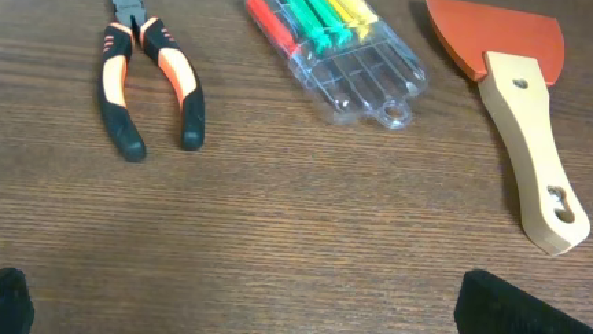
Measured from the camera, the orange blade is 304 mm away.
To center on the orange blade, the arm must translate right.
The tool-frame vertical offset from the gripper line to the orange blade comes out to 8 mm up.
